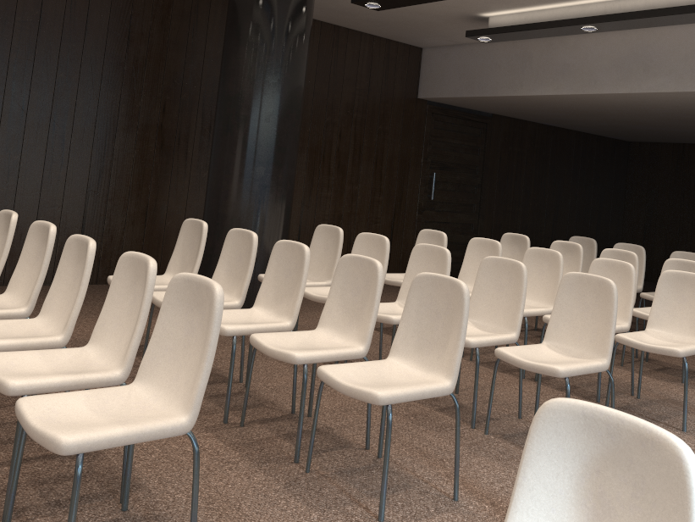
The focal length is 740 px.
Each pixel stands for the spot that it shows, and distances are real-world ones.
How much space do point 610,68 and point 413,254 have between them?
12.6 ft

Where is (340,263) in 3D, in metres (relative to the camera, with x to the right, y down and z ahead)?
(-0.04, 0.01, 4.08)

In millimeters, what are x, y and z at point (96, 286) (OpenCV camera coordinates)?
(-2430, 231, 7442)

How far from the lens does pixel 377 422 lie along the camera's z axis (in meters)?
4.25

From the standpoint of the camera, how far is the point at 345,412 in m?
4.37

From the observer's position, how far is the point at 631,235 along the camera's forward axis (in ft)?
43.9

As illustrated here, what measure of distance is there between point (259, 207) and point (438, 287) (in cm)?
331

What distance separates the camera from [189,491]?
10.5ft

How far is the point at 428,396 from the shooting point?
3.22m

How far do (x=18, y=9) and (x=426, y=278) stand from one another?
5.15m

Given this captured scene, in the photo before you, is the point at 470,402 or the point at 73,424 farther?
the point at 470,402

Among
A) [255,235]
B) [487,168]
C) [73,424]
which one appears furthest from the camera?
[487,168]

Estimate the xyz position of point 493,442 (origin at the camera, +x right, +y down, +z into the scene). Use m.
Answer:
(0.76, 0.93, 4.10)

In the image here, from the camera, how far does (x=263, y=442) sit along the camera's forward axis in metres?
3.79

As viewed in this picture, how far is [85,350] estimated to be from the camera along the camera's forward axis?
327cm

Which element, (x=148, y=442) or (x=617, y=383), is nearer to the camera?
(x=148, y=442)

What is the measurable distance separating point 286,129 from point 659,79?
12.5ft

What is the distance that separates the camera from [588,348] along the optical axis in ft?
13.7

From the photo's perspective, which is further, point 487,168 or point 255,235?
point 487,168

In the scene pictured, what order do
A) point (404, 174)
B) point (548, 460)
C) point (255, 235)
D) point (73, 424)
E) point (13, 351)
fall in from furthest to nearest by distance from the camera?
point (404, 174)
point (255, 235)
point (13, 351)
point (73, 424)
point (548, 460)

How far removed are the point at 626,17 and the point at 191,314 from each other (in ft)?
16.8

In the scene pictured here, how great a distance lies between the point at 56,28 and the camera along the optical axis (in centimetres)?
685

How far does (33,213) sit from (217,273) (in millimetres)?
2970
